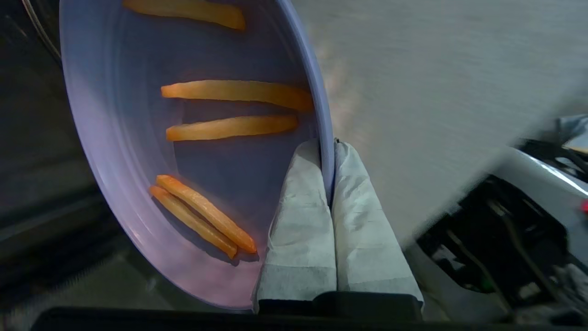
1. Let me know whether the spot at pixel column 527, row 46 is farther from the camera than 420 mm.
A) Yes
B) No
B
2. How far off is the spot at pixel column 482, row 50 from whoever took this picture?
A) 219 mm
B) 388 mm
A
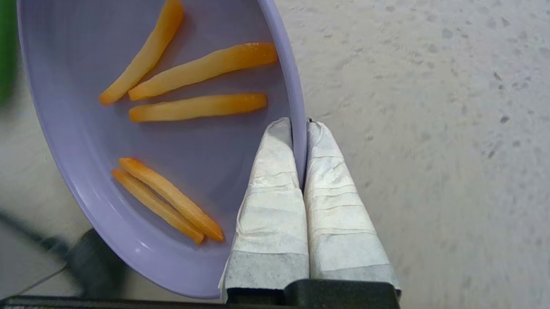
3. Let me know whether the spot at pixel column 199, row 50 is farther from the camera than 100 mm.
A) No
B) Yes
B
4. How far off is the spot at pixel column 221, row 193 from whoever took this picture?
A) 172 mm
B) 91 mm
A
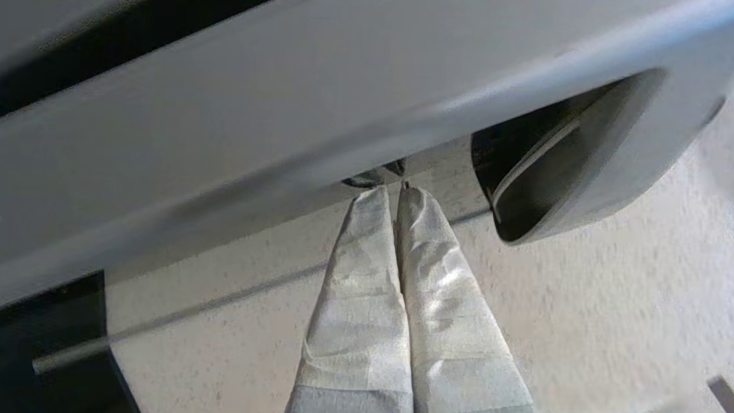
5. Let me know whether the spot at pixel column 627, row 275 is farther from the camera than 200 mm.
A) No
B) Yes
B
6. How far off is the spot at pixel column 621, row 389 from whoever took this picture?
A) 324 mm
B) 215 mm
A
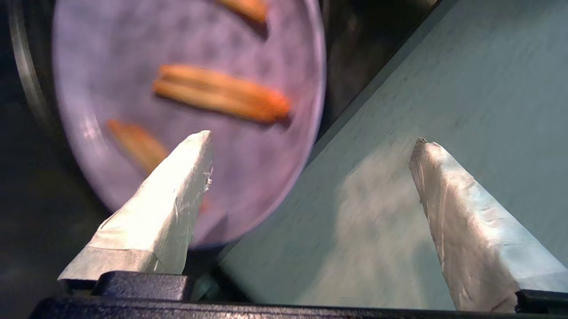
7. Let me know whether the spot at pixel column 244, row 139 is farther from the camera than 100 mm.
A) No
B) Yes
B
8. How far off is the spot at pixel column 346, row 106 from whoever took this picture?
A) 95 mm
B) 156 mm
B
